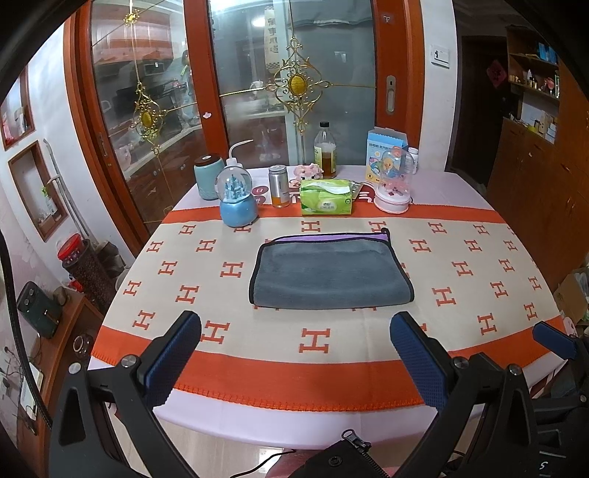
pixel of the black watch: not in the image
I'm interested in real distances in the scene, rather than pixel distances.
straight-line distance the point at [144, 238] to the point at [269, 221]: 113.9 cm
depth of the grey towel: 43.0 cm
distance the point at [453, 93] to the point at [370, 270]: 85.8 cm
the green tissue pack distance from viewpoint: 56.1 cm
